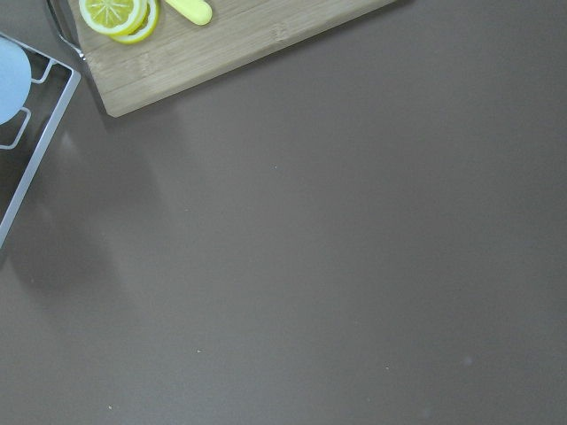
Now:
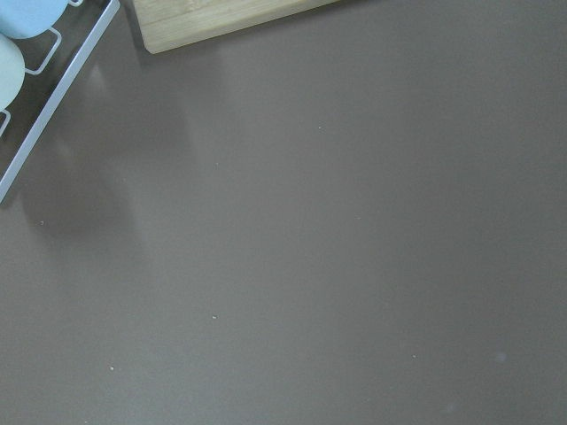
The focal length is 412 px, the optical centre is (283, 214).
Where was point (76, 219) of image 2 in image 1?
[63, 275]
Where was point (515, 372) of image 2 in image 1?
[481, 372]
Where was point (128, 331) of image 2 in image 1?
[121, 373]
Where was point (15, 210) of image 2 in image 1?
[6, 272]
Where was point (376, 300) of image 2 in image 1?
[345, 320]
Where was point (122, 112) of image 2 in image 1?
[94, 172]
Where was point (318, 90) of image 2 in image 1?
[270, 133]
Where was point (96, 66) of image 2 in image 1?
[65, 134]
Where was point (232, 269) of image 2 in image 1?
[210, 305]
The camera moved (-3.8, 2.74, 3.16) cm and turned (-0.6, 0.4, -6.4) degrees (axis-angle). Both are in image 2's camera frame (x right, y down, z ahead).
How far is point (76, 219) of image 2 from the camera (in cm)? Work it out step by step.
Match in image 1: (63, 275)
Lens distortion: small
Without the rotation = (63, 275) rotated by (0.6, -0.4, 6.4) degrees = (54, 246)
Parallax in y = 246 - 219 = 27 px
Pixels from centre = 246 - 214 = 32 px
Depth = (focal length * move down - pixels from centre * move ahead) / parallax = (412 * 2.74 - 32 * 3.16) / 27 = (1128.88 - 101.12) / 27 = 1027.76 / 27 = 38.1 cm
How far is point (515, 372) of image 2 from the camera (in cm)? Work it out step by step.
Match in image 1: (481, 372)
Lens distortion: small
Without the rotation = (481, 372) rotated by (0.6, -0.4, 6.4) degrees = (458, 387)
Parallax in x = 458 - 515 = -57 px
Pixels from centre = 458 - 283 = 175 px
Depth = (focal length * move right - pixels from centre * move ahead) / parallax = (412 * (-3.8) - 175 * 3.16) / (-57) = (-1565.6 - 553) / (-57) = -2118.6 / (-57) = 37.2 cm
